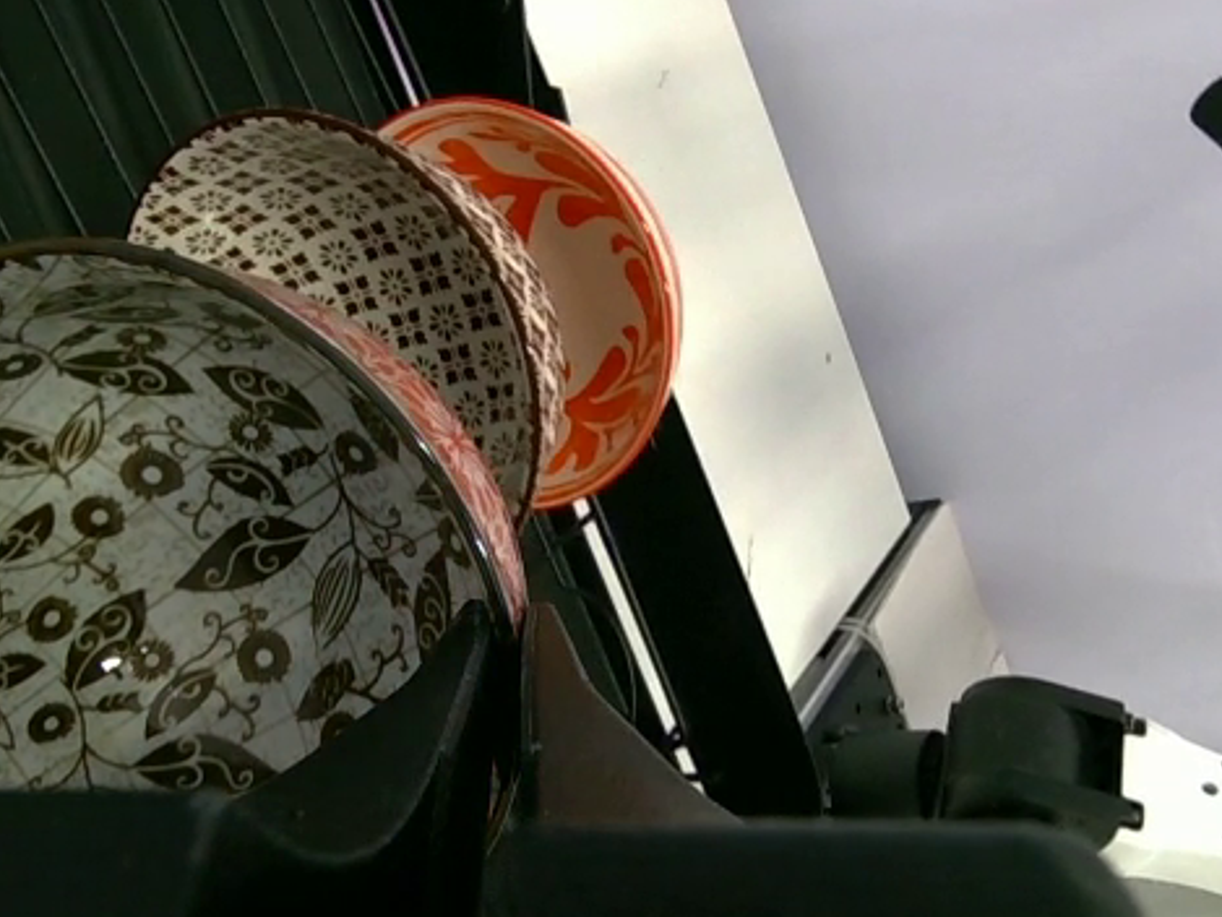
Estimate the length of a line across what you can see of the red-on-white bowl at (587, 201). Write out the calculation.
True span ≈ 9.8 cm
Edges: (489, 99), (636, 453)
Span in the image = √((636 - 489)² + (453 - 99)²) = 383 px
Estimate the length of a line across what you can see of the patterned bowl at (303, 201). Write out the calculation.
True span ≈ 9.6 cm
Edges: (194, 136), (560, 404)
Span in the image = √((560 - 194)² + (404 - 136)²) = 454 px
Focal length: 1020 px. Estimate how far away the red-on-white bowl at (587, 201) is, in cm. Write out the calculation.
Depth = focal length · true span / span in the image = 1020 · 9.8 / 383 = 26.1 cm
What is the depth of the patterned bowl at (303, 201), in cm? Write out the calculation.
Depth = focal length · true span / span in the image = 1020 · 9.6 / 454 = 21.6 cm
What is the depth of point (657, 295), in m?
0.256
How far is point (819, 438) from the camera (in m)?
0.644
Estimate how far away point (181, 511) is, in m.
0.177
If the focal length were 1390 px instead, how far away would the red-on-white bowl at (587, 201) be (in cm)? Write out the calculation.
Depth = focal length · true span / span in the image = 1390 · 9.8 / 383 = 35.6 cm
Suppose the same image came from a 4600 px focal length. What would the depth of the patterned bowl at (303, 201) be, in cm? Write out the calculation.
Depth = focal length · true span / span in the image = 4600 · 9.6 / 454 = 97.3 cm
